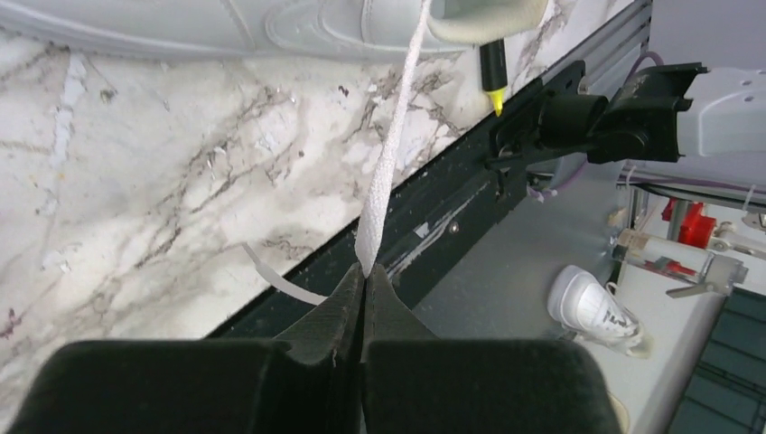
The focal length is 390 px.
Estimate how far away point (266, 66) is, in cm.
23.0
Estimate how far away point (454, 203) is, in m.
0.394
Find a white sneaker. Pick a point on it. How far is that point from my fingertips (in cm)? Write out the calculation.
Where the fingertips would meet: at (367, 271), depth ~ 14.9 cm
White sneaker: at (583, 306), depth ~ 62.9 cm
Forward = object depth - fingertip depth = 62.9 - 14.9 = 48.0 cm
Right of the fingertips ~ 32.6 cm
Down from the fingertips ~ 11.9 cm
Total distance = sqrt(forward**2 + right**2 + down**2) = sqrt(48.0**2 + 32.6**2 + 11.9**2) = 59.2 cm
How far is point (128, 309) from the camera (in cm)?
21.6
